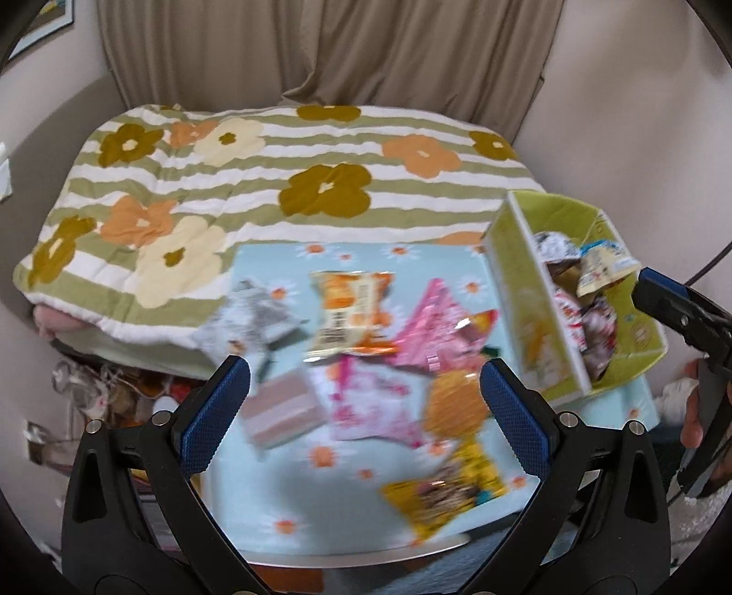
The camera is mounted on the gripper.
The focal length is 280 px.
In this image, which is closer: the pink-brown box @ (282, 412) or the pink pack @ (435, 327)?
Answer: The pink-brown box
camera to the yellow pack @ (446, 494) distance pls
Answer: 0.219 m
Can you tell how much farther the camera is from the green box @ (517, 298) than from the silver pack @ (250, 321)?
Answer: 0.068 m
